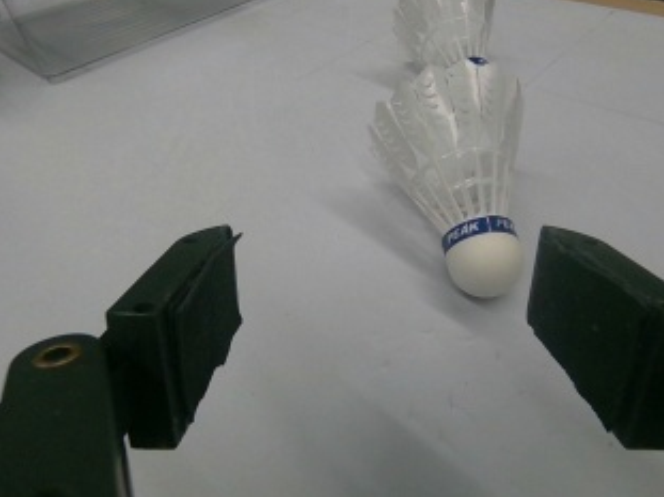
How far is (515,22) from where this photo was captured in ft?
1.069

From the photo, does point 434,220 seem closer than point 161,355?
No

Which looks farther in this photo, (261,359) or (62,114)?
(62,114)

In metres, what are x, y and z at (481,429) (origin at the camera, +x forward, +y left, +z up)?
(0.129, -0.042, -0.051)

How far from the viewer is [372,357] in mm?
149

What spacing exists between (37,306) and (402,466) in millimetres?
145

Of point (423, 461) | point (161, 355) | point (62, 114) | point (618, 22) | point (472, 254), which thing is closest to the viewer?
point (161, 355)

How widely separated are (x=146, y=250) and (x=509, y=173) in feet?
0.475

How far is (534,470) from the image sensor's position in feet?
0.393

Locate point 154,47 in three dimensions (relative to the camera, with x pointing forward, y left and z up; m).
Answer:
(0.338, 0.128, 0.146)

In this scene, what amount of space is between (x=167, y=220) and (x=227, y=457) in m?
0.112

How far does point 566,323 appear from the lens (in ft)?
0.296

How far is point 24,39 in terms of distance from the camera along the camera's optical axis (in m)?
0.301

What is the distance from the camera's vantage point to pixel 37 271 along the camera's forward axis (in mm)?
190

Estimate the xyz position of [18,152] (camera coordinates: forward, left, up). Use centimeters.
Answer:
(25.4, 16.9, 5.2)

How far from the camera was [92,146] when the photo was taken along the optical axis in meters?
0.253

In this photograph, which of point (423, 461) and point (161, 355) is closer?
point (161, 355)

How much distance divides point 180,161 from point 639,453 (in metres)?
0.220

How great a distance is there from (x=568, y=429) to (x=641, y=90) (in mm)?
214

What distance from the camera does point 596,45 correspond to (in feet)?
0.958

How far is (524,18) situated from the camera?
331 millimetres

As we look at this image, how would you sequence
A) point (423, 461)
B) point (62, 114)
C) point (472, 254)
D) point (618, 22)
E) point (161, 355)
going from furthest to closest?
1. point (618, 22)
2. point (62, 114)
3. point (472, 254)
4. point (423, 461)
5. point (161, 355)

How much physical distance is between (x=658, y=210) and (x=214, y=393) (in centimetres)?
18.6
